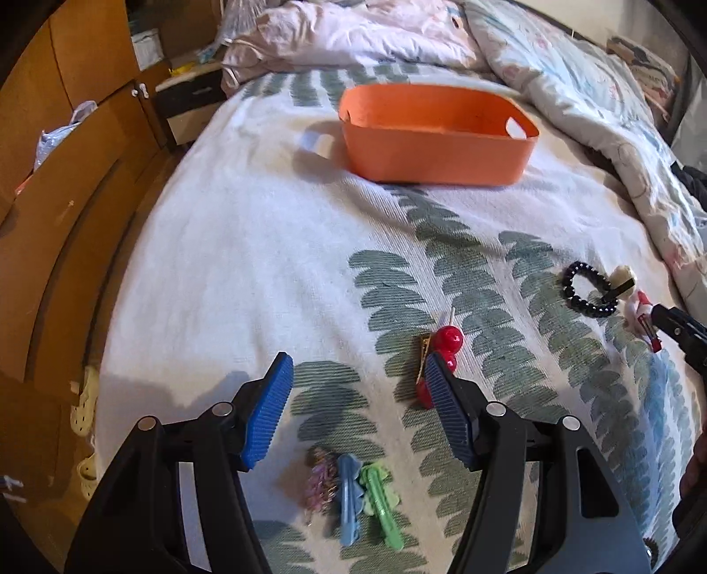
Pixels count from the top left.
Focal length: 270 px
**Question:** Tell me the distance from the camera to the surface at (183, 193). Report lengths in millimeters.
**Answer:** It's about 259 mm away.

**Question:** Work out whether the surface at (170, 356) or the surface at (180, 436) is the more distant one.
**Answer:** Probably the surface at (170, 356).

**Question:** Give the range difference of the surface at (542, 107) relative to the surface at (464, 162). Report lengths in millimeters.
**Answer:** My estimate is 174 mm.

**Question:** Check: the surface at (237, 369) nearer than 70 mm to camera?
**Answer:** No.

**Question:** Distance of the surface at (362, 60) from the lens in millimeters?
**Answer:** Estimated at 464 mm.

